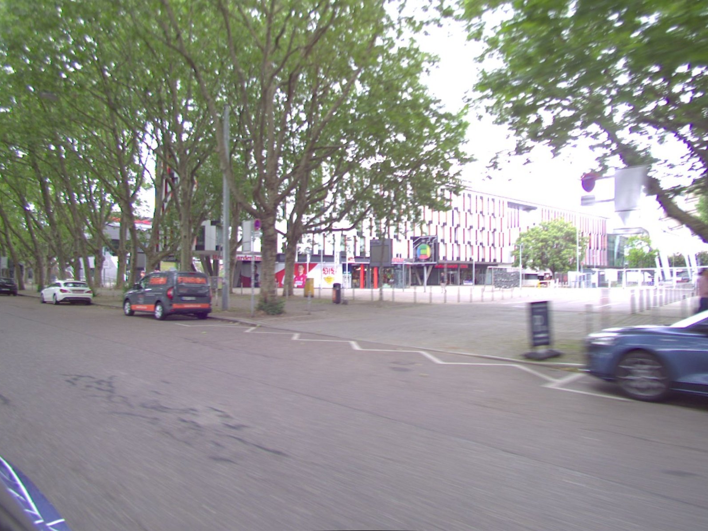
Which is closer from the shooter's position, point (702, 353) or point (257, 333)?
point (702, 353)

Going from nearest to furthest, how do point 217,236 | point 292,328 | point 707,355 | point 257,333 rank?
point 707,355 → point 257,333 → point 292,328 → point 217,236

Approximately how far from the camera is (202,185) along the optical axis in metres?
41.4

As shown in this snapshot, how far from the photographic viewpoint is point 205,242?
55.4 m

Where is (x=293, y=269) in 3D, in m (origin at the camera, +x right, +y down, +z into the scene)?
(-3.83, 0.26, 28.23)

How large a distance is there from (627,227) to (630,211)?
0.30 m

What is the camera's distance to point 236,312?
19.8 m

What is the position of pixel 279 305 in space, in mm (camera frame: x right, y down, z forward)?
(-2899, 1541, 17452)

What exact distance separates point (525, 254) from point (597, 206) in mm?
64644

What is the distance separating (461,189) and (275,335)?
15021mm

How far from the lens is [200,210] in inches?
1761

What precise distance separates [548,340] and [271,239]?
1081 centimetres

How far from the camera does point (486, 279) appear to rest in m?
46.5

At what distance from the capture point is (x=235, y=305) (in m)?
23.8

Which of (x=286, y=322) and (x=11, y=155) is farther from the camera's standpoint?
(x=11, y=155)

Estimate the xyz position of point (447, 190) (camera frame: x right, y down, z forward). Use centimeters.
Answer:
(505, -393, 2358)

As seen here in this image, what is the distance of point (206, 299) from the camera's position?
16712 millimetres

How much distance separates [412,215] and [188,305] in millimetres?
16373

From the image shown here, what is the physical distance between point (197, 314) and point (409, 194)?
15906 mm

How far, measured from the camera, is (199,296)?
16.3 meters

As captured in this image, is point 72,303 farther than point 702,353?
Yes

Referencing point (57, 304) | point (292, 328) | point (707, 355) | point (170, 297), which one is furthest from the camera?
point (57, 304)

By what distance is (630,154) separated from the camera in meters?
16.0
